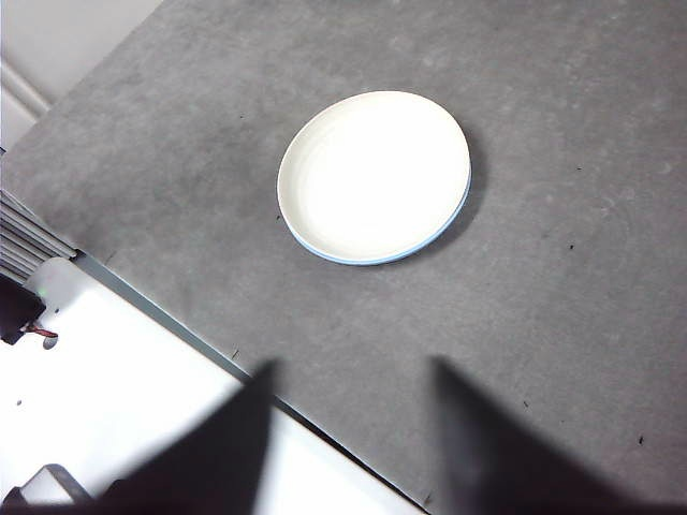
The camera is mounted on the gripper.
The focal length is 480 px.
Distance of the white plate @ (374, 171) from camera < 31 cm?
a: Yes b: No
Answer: b
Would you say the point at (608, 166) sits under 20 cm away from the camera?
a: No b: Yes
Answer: a
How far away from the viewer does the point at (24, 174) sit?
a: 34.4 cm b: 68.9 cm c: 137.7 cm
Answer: b
